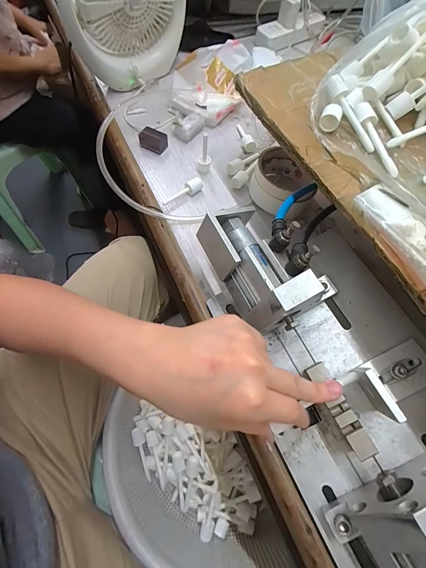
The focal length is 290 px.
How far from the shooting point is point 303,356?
0.29 meters

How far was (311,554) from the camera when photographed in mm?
262

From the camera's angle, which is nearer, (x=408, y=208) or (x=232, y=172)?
(x=408, y=208)

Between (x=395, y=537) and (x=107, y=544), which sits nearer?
(x=395, y=537)

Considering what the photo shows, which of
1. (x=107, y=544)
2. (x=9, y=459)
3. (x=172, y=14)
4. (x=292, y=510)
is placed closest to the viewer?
(x=292, y=510)

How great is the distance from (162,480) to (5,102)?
0.91 meters

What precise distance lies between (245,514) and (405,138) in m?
0.54

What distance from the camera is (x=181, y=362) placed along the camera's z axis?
204mm

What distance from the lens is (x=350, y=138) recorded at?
10.54 inches

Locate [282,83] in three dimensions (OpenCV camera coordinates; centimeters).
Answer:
(7.9, -22.8, 30.6)

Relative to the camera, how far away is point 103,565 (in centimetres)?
35.3

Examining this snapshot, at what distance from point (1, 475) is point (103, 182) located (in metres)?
1.38

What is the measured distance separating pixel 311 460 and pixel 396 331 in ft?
0.45

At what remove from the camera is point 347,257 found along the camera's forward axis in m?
0.30

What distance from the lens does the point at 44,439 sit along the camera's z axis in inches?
14.83

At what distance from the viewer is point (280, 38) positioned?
52.9 centimetres

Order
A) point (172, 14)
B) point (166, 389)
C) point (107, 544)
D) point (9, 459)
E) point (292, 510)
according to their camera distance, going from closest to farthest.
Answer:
point (166, 389) → point (292, 510) → point (9, 459) → point (107, 544) → point (172, 14)

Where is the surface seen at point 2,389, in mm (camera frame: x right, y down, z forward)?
(-257, 124, 371)

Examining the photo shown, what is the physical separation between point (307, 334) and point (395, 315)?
8.4 cm

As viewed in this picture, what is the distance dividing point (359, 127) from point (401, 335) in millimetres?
197

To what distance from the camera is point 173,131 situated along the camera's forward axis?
45.3cm

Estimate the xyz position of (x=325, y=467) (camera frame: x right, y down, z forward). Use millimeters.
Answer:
(93, 150, 268)

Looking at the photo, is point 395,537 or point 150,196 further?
point 150,196
